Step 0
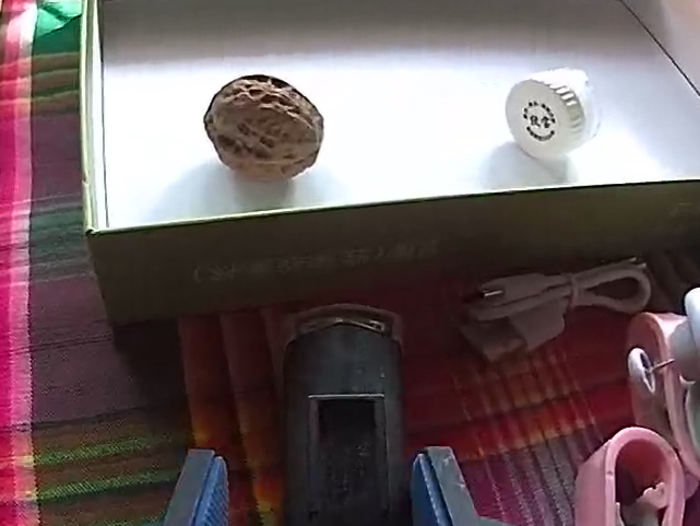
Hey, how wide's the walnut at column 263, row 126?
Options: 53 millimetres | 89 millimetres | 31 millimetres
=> 31 millimetres
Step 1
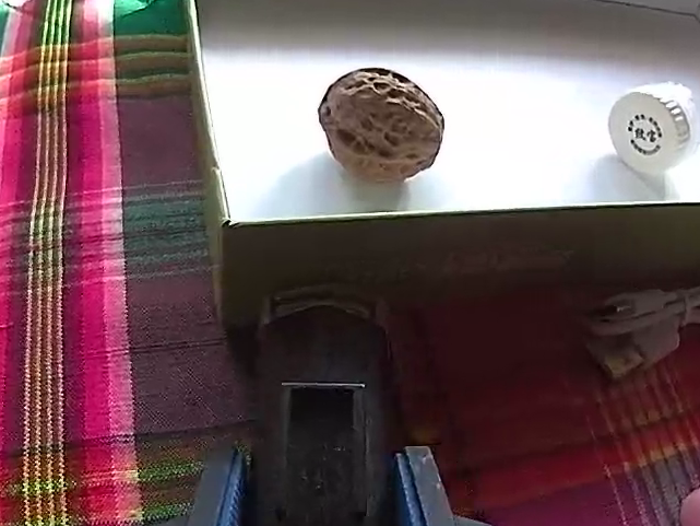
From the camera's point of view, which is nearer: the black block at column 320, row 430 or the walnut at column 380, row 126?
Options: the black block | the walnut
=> the black block
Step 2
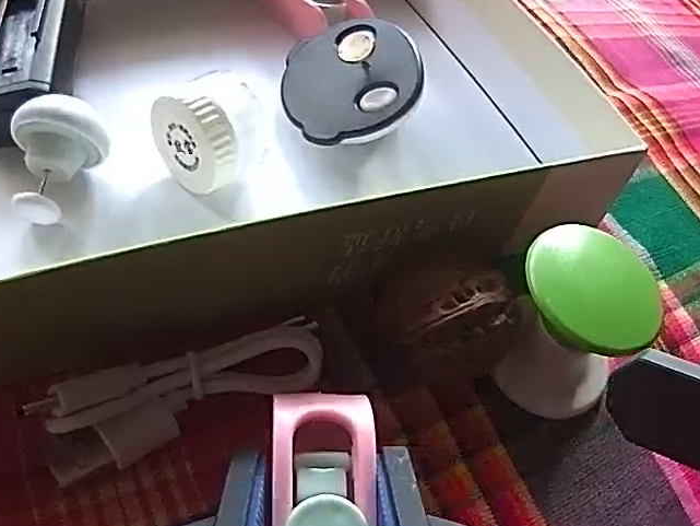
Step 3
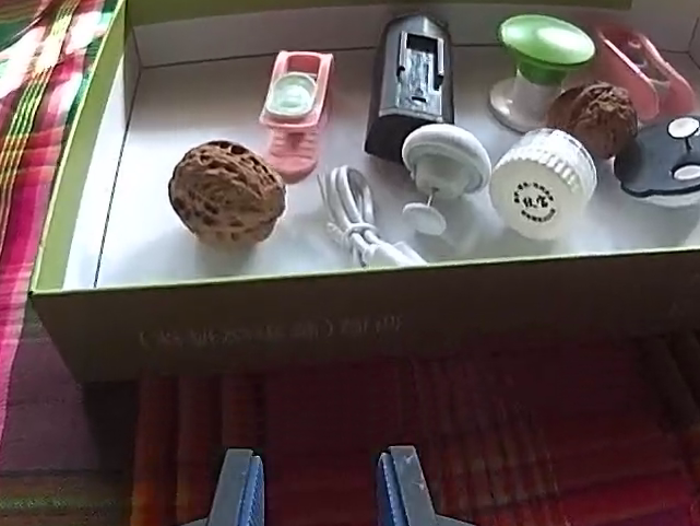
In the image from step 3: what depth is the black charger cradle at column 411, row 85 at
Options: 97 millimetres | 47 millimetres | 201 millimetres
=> 201 millimetres
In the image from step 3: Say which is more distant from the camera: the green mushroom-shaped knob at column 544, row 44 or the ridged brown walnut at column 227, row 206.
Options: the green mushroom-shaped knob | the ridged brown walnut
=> the green mushroom-shaped knob
